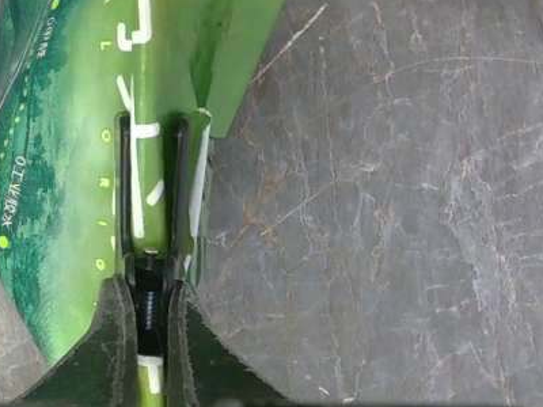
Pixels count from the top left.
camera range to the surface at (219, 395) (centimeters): 8.0
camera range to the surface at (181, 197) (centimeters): 15.3
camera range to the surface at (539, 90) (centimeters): 41.5
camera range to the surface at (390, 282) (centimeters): 37.9
